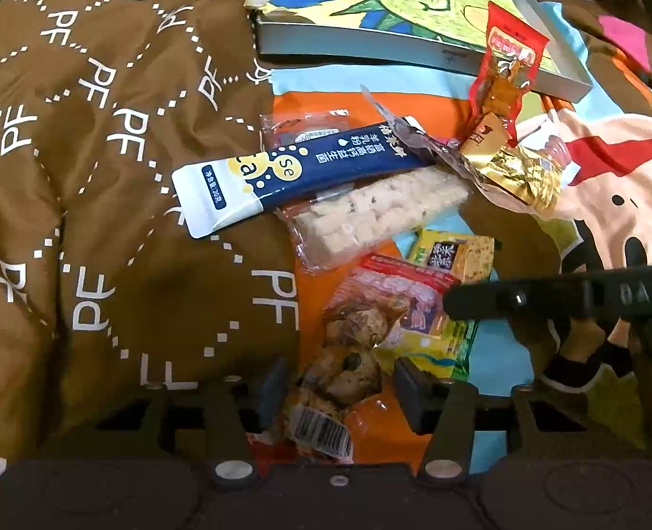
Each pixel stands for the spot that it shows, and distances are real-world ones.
Tell me the distance between pixel (201, 146) and pixel (119, 309). approx. 10.4cm
Which one is closer to the lens, pixel (201, 146) or pixel (238, 452), in this image? pixel (238, 452)
Which is farther from the spot the photo was taken from, pixel (414, 17) or pixel (213, 199)? pixel (414, 17)
Which sits in front relative to the camera, pixel (353, 300) or pixel (119, 309)? pixel (119, 309)
I want to know how far pixel (96, 138) is from the camera. approx. 16.8cm
How far would I have to move to get from pixel (414, 17) to pixel (238, 452) in a straight line? approx. 38.8cm
what is distance between pixel (213, 199) and pixel (353, 300) approx. 8.7cm
